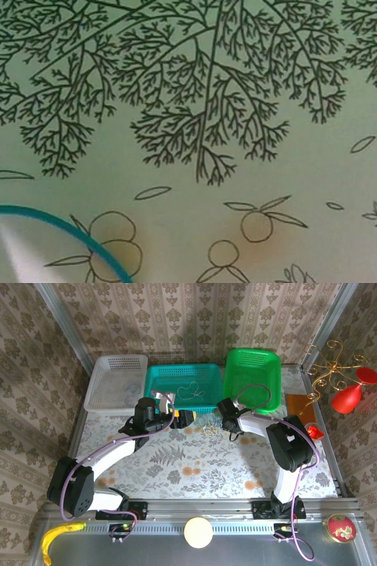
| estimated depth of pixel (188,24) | 107 mm |
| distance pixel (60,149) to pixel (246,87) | 42 mm |
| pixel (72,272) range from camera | 97 mm |
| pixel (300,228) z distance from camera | 104 mm |
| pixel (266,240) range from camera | 102 mm |
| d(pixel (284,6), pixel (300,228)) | 48 mm |
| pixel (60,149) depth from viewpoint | 100 mm |
